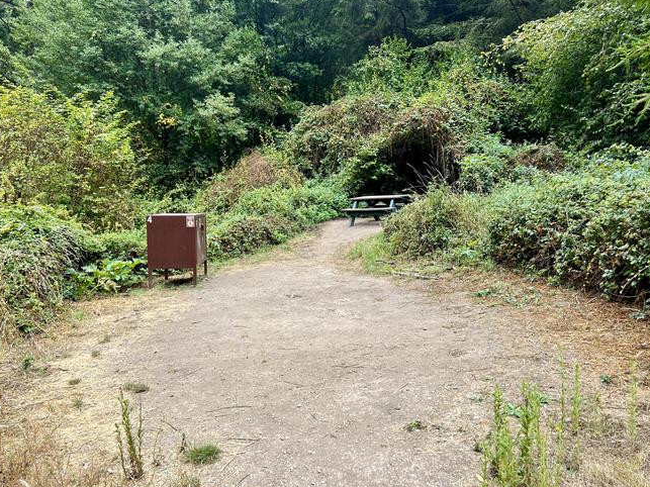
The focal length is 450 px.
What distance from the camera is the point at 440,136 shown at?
13.2 meters

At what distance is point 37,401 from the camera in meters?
3.16

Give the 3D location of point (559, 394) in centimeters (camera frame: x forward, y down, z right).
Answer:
(280, 95, 147)

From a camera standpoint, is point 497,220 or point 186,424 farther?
point 497,220

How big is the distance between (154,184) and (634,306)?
16348 mm

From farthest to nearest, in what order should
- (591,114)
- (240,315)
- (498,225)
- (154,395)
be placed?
(591,114)
(498,225)
(240,315)
(154,395)

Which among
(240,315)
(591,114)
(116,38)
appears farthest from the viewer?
(116,38)

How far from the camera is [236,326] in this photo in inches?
189

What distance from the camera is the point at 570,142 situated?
12026 millimetres

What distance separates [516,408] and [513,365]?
77 centimetres

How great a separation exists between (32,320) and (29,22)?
64.5 ft

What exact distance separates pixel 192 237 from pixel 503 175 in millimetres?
7505

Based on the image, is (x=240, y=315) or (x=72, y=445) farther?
(x=240, y=315)

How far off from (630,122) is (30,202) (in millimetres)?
13272

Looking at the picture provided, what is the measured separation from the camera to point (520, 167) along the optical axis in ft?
34.3

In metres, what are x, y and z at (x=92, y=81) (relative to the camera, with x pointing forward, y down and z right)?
(16.51, -6.01, -8.61)

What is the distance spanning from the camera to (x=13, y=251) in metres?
5.39

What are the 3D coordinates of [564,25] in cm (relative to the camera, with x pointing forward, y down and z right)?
(1155, -562, 618)

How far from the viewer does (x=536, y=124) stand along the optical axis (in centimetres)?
1356

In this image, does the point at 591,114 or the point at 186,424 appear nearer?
the point at 186,424

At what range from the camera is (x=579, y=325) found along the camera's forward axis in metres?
4.10

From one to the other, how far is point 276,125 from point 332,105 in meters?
4.62

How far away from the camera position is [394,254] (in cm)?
799
